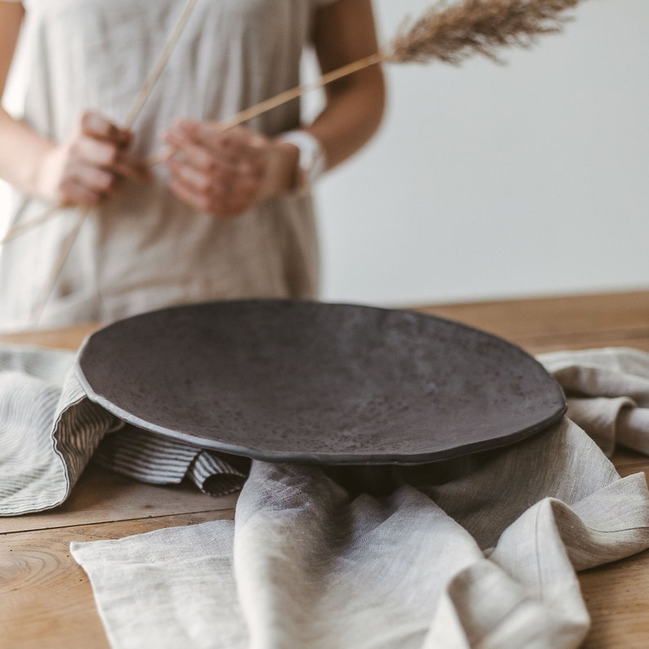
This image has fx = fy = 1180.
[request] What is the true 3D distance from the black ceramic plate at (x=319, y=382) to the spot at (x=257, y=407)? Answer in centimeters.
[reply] roughly 6.1 cm
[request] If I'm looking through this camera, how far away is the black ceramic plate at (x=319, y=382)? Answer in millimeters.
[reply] roughly 829 mm
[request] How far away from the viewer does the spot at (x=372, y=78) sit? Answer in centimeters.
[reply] roughly 114.5 cm
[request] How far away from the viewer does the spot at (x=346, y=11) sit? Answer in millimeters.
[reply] roughly 1091 mm
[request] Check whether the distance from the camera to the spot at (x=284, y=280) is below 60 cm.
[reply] no
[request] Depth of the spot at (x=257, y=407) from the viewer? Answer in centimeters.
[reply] roughly 78.6 cm
